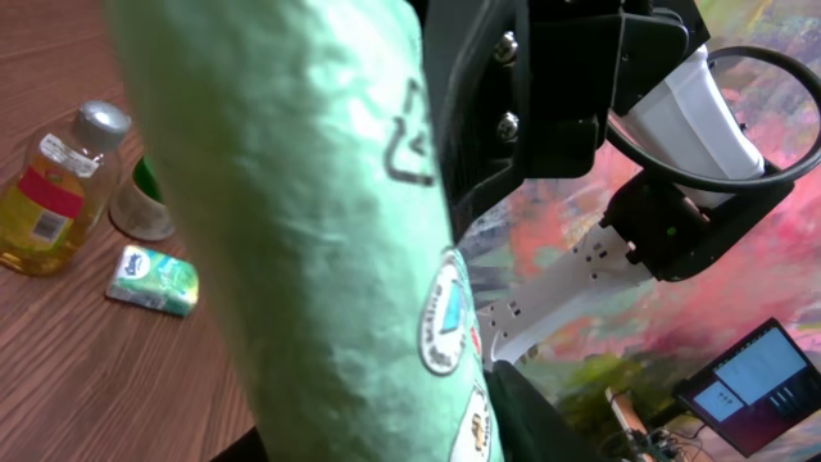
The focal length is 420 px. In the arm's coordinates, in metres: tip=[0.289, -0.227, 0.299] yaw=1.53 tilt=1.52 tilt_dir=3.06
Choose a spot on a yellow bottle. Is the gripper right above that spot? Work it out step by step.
Yellow bottle: at (55, 196)
Where the gripper would land: below the image
Error right in the image ≈ -0.158 m
Error up in the image ≈ 0.214 m
Image right, in the arm's axes = (cos(yaw), sin(yaw)) = (cos(1.53), sin(1.53)) = (0.041, 0.999)
Image up, in the arm's axes = (-sin(yaw), cos(yaw)) = (-0.999, 0.041)
Move = error right * image right + error up * image up = -0.158 * (0.041, 0.999) + 0.214 * (-0.999, 0.041) = (-0.220, -0.149) m
Target = tip + move = (0.289, -0.227) + (-0.220, -0.149) = (0.069, -0.376) m
Length of the move = sqrt((-0.220)^2 + (-0.149)^2) = 0.266 m
Lined up (within 0.02 m)? 0.266 >= 0.02, so no
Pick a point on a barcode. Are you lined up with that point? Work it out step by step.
Barcode: at (49, 225)
Where the gripper would land: below the image
Error right in the image ≈ -0.153 m
Error up in the image ≈ 0.215 m
Image right, in the arm's axes = (cos(yaw), sin(yaw)) = (cos(1.53), sin(1.53)) = (0.041, 0.999)
Image up, in the arm's axes = (-sin(yaw), cos(yaw)) = (-0.999, 0.041)
Move = error right * image right + error up * image up = -0.153 * (0.041, 0.999) + 0.215 * (-0.999, 0.041) = (-0.221, -0.144) m
Target = tip + move = (0.289, -0.227) + (-0.221, -0.144) = (0.068, -0.371) m
Length of the move = sqrt((-0.221)^2 + (-0.144)^2) = 0.264 m
Lined up (within 0.02 m)? 0.264 >= 0.02, so no
